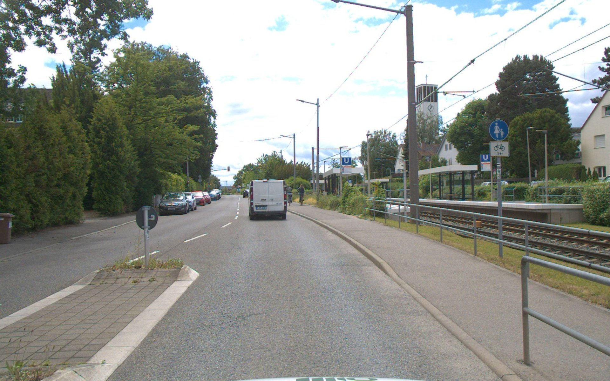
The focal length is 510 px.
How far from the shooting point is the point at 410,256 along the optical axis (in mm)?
10671

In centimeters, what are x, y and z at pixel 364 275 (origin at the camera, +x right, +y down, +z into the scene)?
(97, 149, 914)

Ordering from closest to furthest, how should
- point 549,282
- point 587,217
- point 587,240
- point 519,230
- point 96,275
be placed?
1. point 549,282
2. point 96,275
3. point 587,240
4. point 519,230
5. point 587,217

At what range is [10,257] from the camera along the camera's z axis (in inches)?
534

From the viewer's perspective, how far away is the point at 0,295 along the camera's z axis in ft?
25.7

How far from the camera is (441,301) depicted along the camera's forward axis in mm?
6867

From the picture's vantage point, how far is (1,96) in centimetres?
2110

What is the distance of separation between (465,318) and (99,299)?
4.89 meters

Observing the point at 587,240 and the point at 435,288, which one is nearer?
the point at 435,288

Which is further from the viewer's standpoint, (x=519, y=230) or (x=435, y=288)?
(x=519, y=230)

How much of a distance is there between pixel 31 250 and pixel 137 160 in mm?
26391

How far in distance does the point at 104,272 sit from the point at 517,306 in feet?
21.2

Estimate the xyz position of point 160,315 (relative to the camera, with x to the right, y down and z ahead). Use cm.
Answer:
(-179, 146, 614)

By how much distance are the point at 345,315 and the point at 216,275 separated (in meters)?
3.43

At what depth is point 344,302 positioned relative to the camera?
6948 mm

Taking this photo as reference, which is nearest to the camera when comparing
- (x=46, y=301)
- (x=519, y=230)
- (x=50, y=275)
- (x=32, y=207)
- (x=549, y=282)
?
(x=46, y=301)

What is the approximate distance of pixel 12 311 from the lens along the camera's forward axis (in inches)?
263

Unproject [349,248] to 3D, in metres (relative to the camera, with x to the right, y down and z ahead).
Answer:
(0.99, 1.45, 12.82)

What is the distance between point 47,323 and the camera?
589 cm

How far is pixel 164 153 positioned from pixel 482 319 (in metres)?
38.7

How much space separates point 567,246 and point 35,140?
19.9 meters

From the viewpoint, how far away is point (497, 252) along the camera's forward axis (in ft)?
37.4
